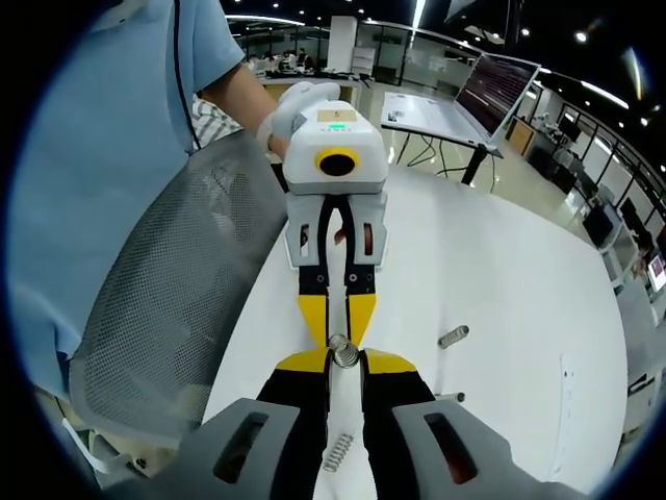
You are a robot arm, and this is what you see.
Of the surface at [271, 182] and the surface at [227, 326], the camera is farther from the surface at [271, 182].
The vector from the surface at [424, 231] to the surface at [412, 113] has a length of 31 centimetres.
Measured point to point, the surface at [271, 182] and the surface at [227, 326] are 24 centimetres apart.
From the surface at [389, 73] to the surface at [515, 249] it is 581 centimetres.
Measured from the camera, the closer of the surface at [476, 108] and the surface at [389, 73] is the surface at [476, 108].
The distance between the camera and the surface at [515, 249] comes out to 38 centimetres.
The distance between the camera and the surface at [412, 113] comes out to 44 centimetres.
